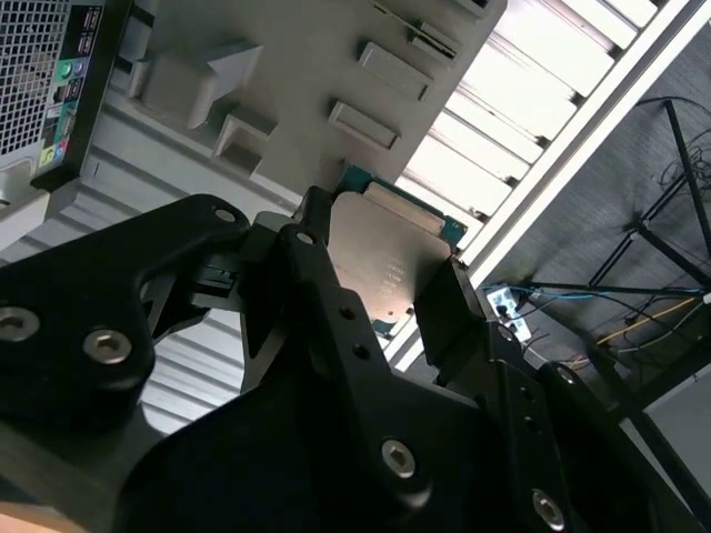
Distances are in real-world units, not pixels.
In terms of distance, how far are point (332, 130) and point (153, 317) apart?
289 millimetres

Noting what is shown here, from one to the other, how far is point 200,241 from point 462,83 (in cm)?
30.5

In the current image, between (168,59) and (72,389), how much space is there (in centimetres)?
19.1

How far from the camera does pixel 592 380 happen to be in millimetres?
1564

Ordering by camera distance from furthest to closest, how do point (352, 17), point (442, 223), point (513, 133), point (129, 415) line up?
1. point (513, 133)
2. point (352, 17)
3. point (442, 223)
4. point (129, 415)

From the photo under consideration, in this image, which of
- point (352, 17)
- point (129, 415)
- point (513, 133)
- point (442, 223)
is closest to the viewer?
point (129, 415)

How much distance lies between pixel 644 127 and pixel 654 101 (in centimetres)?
6.4

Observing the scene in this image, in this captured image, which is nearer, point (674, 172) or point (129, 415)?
point (129, 415)

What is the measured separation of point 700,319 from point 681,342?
0.103 meters

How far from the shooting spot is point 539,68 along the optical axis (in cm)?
33.4

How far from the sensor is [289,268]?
95 millimetres

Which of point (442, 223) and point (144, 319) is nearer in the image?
point (144, 319)

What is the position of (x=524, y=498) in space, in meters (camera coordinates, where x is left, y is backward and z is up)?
(-0.026, -0.065, -0.035)

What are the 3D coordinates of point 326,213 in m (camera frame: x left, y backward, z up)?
(0.008, -0.130, 0.015)

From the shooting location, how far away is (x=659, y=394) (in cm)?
121.7

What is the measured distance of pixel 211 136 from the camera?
0.357 metres

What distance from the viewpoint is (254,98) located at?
341 millimetres

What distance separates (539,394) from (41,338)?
90mm

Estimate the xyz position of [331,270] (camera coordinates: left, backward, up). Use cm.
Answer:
(0.5, -10.0, -0.1)

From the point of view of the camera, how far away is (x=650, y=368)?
5.081 ft

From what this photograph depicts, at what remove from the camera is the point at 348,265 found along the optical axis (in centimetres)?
14.6

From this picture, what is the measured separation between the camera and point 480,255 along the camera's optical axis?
0.416m

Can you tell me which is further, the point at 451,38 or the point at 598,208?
the point at 598,208
